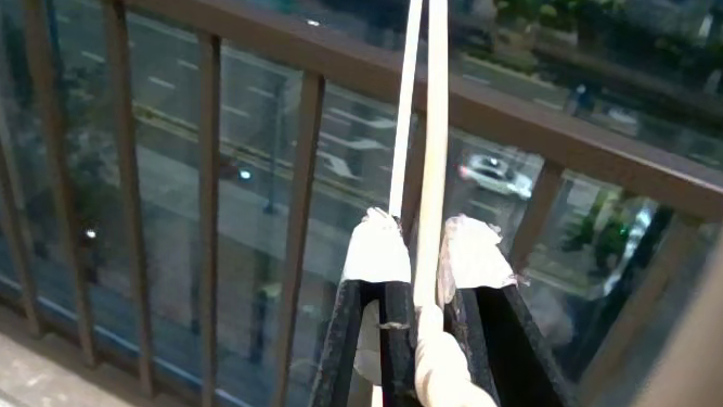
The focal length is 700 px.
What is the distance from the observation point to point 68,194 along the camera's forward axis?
102.3 cm

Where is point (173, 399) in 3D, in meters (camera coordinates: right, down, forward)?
(-0.324, 0.339, 1.183)

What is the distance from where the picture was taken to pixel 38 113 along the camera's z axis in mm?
967

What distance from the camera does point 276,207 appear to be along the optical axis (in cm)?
85.6

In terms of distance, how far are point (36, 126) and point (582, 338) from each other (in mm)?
778

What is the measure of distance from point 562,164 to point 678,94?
0.364 ft

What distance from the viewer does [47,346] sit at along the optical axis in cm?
124.7

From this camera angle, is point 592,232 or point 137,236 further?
point 137,236

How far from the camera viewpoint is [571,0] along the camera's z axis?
604 mm

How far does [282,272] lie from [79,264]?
405mm

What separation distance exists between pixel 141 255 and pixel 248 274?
0.608 ft

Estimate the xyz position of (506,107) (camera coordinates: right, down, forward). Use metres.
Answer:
(0.129, -0.083, 0.629)

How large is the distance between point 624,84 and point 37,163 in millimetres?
827

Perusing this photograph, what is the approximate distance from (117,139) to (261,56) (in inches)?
10.98

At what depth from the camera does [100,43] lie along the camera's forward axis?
0.842 m

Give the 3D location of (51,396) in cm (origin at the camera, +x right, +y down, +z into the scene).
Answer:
(-54.4, 33.9, 119.9)

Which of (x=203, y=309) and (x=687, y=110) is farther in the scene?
(x=203, y=309)

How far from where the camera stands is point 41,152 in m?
1.017

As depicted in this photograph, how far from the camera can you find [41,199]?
108.5 cm

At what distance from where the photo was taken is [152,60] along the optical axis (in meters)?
0.819

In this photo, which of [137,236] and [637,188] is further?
[137,236]
